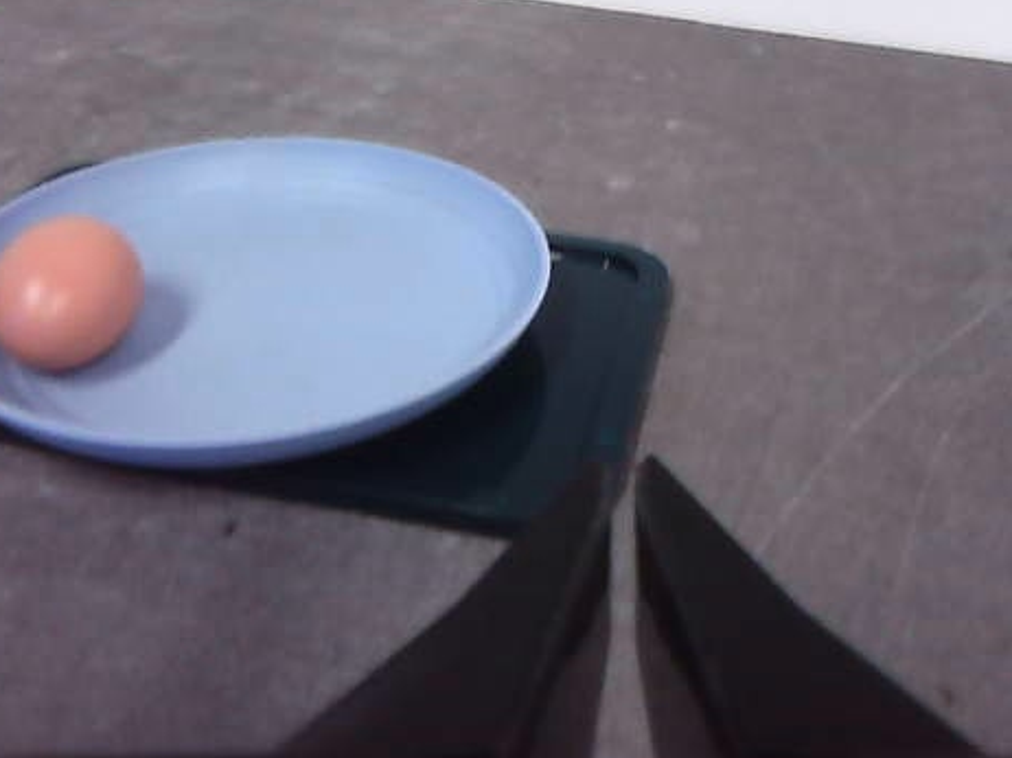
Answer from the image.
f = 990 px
Pretend the robot grabs the plate at (340,283) and brings it to the egg. Does the gripper carry it left or right in the frame? Answer: left
Does the egg span more than 8.7 cm in width? Answer: no
